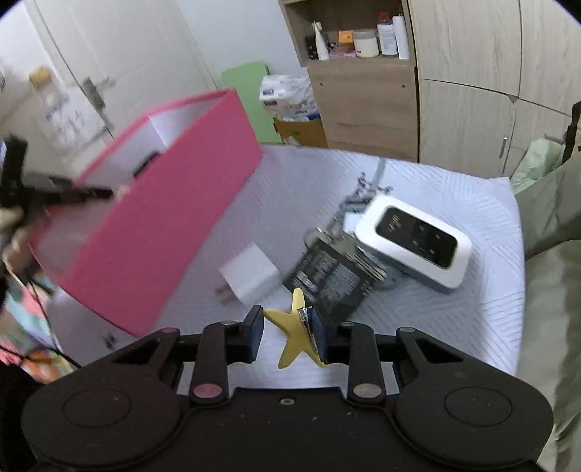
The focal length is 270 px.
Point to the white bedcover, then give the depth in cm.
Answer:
(454,320), 17.1 cm

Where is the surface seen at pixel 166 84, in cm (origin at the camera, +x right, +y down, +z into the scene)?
(-71.4, -100.9, 126.7)

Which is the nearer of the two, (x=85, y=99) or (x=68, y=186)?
(x=68, y=186)

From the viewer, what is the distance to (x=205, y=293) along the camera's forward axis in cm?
25.0

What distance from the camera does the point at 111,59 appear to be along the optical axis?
91.5 centimetres

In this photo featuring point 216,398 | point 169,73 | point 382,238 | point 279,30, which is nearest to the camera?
point 216,398

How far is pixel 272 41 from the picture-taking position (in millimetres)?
1160

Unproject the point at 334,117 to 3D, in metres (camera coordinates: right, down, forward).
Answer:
(0.214, -0.611, 1.085)

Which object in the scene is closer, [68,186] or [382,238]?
[382,238]

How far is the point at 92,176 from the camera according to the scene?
1.040ft

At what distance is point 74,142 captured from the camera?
92.5 centimetres

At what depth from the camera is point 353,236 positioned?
23.0 cm

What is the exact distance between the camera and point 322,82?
0.97 meters

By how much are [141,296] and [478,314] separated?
29.7 centimetres

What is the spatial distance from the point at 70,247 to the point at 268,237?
0.959 feet

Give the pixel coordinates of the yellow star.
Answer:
(296, 330)

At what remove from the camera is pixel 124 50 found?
0.95 meters

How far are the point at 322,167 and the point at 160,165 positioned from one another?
0.18 metres

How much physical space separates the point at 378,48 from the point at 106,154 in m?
1.01
